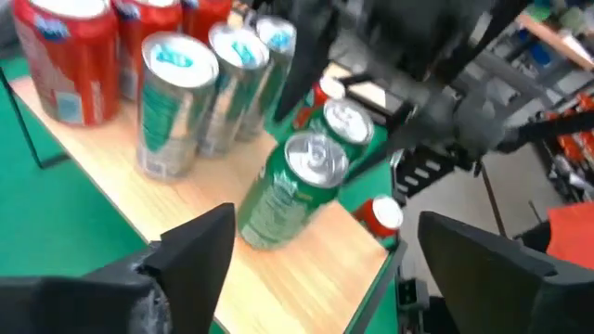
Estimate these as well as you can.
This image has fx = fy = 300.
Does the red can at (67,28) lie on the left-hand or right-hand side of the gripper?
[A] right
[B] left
B
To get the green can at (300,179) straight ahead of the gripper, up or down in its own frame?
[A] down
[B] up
A
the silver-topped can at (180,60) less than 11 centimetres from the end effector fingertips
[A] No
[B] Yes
A
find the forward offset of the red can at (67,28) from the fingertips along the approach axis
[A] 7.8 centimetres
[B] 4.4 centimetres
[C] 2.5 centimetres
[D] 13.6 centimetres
D
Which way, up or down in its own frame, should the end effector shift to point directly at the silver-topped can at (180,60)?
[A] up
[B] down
A
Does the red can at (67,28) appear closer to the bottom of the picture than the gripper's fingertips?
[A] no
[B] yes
A
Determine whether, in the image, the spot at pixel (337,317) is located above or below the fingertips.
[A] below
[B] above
A
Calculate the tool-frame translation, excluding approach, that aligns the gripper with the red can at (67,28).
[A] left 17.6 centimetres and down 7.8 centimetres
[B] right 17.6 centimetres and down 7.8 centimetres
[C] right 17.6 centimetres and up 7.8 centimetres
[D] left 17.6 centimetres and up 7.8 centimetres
D
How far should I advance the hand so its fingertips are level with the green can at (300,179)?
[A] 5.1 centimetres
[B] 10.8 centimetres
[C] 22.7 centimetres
B
